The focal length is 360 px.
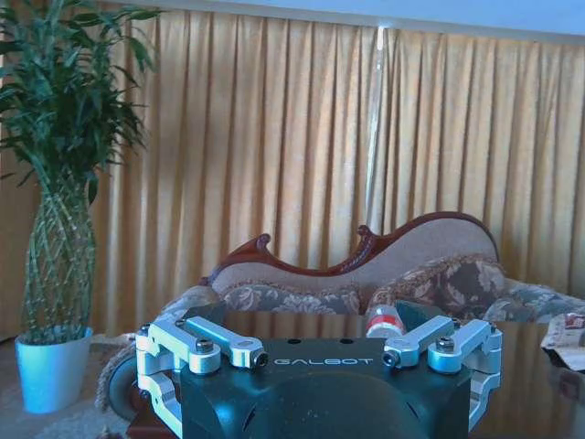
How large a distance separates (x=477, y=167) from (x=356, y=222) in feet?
3.245

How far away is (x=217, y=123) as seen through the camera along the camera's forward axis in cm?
248.1

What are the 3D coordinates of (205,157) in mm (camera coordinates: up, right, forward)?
(460, -611, 2491)

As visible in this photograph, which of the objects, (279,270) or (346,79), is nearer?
(279,270)

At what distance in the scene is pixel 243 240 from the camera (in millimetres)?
2510

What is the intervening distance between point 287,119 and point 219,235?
938 mm

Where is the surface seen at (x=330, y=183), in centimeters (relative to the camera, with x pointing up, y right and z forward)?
(29.0, 25.9, 255.8)

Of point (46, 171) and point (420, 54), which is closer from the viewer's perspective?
point (46, 171)

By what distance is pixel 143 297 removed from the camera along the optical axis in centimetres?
248.9

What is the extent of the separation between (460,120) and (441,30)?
645mm

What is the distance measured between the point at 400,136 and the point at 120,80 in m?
1.965

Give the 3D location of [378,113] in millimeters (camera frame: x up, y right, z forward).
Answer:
(778, 599, 2535)

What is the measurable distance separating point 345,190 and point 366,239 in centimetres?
56.9

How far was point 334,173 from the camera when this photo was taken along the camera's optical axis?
2551 mm

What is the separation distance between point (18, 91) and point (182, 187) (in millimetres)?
1055

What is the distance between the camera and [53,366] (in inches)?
68.09

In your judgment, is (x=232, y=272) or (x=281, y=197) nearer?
(x=232, y=272)

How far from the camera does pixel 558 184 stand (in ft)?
8.799

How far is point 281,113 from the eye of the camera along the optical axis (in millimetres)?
2499

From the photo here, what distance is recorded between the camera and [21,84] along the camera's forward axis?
163.0cm

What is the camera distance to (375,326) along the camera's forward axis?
61.3 cm
